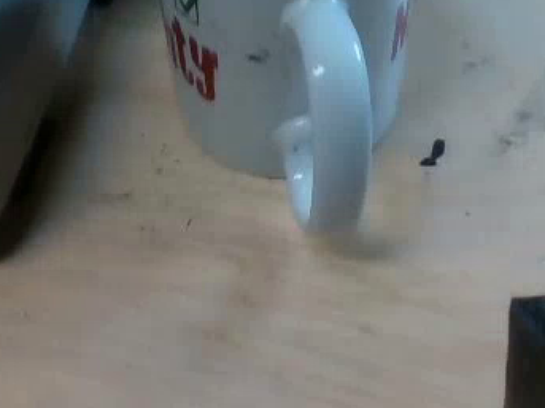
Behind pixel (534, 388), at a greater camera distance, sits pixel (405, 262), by two hundred five millimetres.
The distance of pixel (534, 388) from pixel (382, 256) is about two hundred seven millimetres.
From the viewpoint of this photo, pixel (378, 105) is three hundred twenty-two millimetres away.
